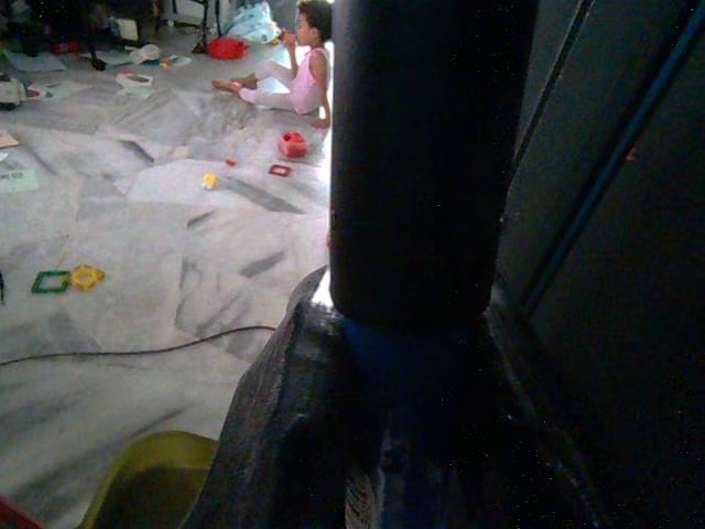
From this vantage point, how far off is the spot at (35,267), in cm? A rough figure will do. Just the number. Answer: 108
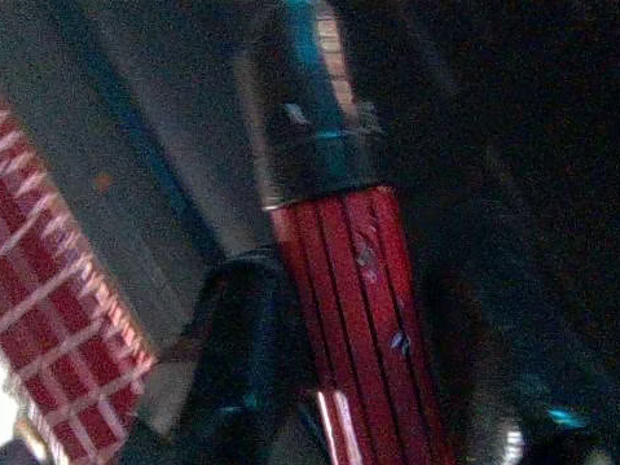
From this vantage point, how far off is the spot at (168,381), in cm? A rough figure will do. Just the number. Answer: 7
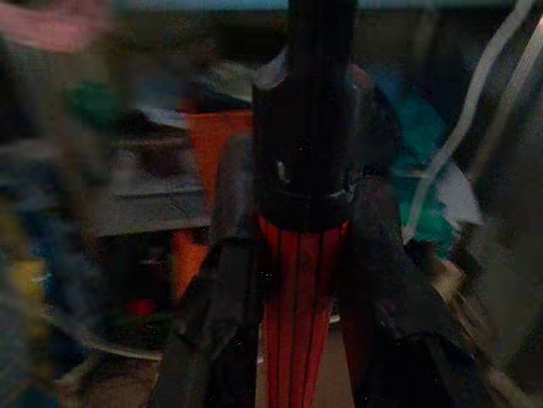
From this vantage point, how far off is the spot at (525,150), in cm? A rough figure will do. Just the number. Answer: 63
